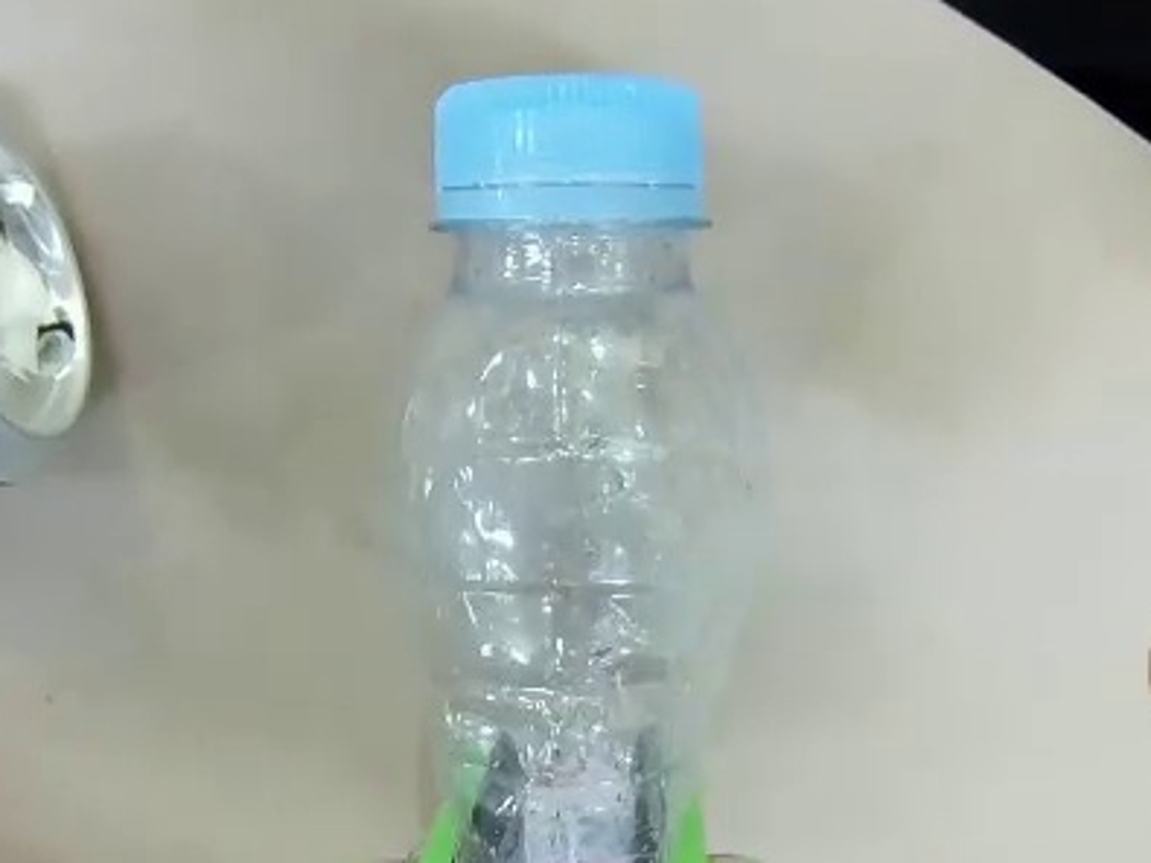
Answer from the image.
the blue cap longest dimension ... 0.03 m
the bottle depth ... 0.11 m
